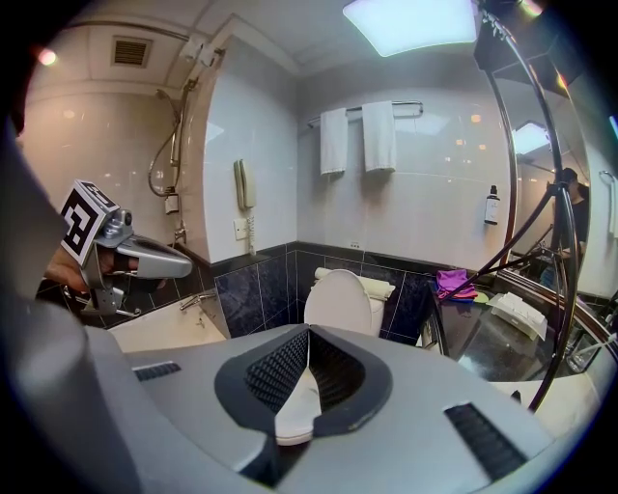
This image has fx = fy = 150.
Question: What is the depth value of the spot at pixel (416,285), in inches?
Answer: 24.8 inches

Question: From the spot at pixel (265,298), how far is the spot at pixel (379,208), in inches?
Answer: 31.4 inches

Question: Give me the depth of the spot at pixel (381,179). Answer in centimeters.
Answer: 62.0 centimeters

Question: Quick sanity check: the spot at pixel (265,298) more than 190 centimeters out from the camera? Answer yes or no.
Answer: no

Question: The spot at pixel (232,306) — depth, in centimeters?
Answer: 64.2 centimeters

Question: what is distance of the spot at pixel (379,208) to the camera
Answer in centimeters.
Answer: 66.2 centimeters

